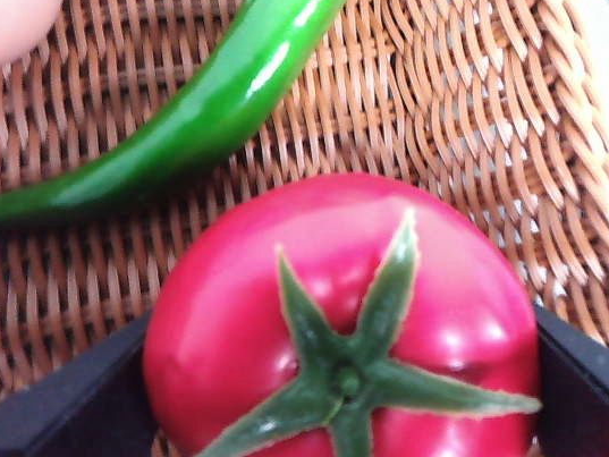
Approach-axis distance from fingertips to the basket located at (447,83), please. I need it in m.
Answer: 0.058 m from the fingertips.
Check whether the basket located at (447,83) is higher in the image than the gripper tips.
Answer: Yes.
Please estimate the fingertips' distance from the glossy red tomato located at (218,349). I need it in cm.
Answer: The gap is 4.3 cm.
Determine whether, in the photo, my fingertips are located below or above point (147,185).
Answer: In the photo, the fingertips are below point (147,185).
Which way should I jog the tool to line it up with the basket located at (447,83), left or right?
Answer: Right, no doubt.
